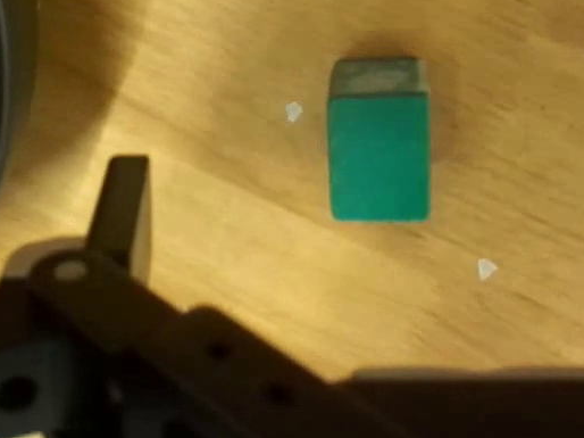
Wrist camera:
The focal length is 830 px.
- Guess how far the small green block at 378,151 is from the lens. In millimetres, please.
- Approximately 200 mm.
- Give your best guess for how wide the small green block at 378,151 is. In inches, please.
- Looks like 1.0 in.
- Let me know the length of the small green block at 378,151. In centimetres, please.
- 4.4 cm or so.
